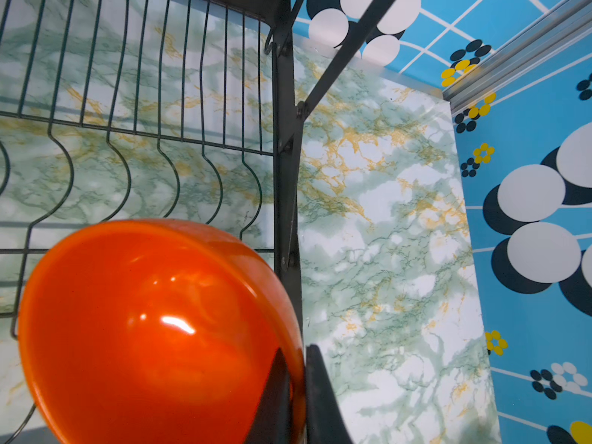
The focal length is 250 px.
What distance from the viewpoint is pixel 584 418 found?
0.305 m

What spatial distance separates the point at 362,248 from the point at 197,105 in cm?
23.2

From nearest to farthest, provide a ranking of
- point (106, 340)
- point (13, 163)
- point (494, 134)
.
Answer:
1. point (106, 340)
2. point (13, 163)
3. point (494, 134)

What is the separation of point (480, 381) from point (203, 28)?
52.2 cm

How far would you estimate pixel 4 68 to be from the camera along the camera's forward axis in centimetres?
18.5

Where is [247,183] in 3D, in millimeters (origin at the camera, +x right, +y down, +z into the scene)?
(-50, -38, 258)

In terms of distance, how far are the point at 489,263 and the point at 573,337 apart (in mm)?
116

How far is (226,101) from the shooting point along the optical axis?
262mm

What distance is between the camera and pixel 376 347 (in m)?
0.287

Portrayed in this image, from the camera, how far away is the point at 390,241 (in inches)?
12.60

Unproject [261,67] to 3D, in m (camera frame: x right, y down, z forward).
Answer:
(-0.039, -0.165, 0.284)

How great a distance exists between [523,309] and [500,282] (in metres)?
0.040

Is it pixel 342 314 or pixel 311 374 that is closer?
pixel 311 374

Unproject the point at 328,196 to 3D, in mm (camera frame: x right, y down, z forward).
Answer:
(38, -28, 296)

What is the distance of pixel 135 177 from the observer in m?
0.214

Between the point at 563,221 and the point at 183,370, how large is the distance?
1.472 ft

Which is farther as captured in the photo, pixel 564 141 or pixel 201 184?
pixel 564 141

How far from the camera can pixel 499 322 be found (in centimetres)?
38.3

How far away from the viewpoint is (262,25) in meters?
0.282

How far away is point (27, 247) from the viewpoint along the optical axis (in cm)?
17.5

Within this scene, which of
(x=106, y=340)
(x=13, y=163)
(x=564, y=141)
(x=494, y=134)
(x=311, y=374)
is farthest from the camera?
(x=494, y=134)

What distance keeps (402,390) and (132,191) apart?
1.115 feet

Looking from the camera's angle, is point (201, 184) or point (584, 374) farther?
point (584, 374)
